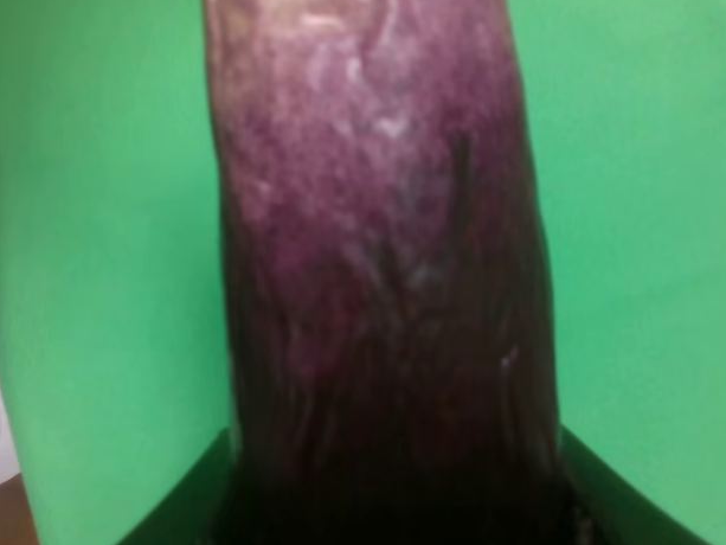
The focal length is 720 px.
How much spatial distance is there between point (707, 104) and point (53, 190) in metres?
0.275

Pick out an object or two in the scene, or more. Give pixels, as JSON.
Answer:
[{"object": "eggplant", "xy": [383, 284]}]

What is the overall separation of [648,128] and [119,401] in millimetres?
255

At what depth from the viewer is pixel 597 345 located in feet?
1.067

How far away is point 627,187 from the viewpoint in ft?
1.029

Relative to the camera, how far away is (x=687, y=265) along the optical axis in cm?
32.3

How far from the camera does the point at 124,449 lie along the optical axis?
1.038 ft

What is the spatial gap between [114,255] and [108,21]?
0.301ft

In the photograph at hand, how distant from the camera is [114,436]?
0.315 metres

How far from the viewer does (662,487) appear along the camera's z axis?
13.44 inches

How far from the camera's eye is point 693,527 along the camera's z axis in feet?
1.139

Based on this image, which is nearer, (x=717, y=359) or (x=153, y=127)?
(x=153, y=127)

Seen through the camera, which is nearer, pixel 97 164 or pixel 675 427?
pixel 97 164

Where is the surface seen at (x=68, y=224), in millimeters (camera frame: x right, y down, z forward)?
(-120, -20, 296)

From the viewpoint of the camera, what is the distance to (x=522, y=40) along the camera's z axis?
298 millimetres

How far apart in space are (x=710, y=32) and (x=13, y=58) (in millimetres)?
282

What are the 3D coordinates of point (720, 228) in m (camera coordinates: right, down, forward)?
(0.157, -0.020, 0.321)
